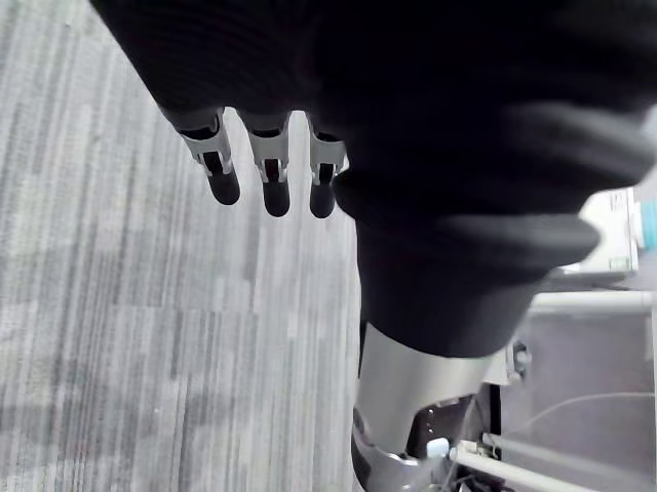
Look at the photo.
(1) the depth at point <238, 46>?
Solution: 66 millimeters
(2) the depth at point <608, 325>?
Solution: 1449 millimeters
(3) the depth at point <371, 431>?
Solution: 119 millimeters
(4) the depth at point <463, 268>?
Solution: 61 millimeters
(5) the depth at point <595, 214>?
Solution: 1518 millimeters
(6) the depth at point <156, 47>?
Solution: 67 millimeters
